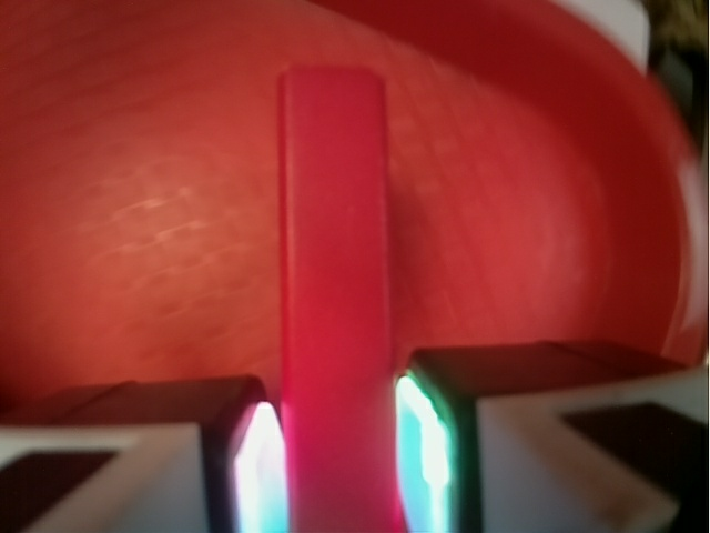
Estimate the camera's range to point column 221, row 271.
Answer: 0.089 m.
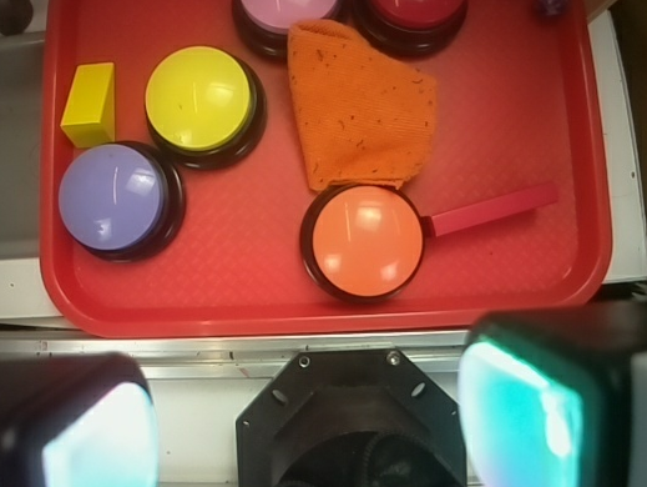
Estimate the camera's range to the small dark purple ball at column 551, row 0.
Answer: 0.298 m.
